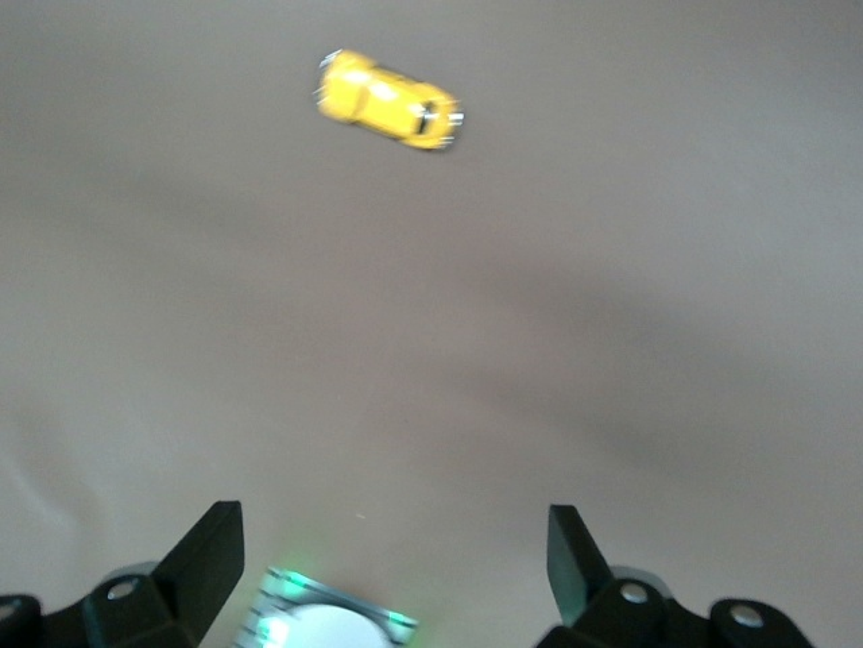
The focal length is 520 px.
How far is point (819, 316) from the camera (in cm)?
45.9
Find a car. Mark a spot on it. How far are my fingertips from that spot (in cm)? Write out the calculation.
Where the fingertips would meet: at (400, 516), depth ≈ 16.4 cm
Car: at (364, 93), depth ≈ 39.3 cm
Forward = object depth - fingertip depth = 39.3 - 16.4 = 22.9 cm
Right of the fingertips ≈ -4.2 cm
Down from the fingertips ≈ -23.5 cm
Total distance = √(forward² + right² + down²) = √(22.9² + (-4.2)² + (-23.5)²) = 33.1 cm
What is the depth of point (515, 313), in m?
0.481
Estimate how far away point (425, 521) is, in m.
0.581
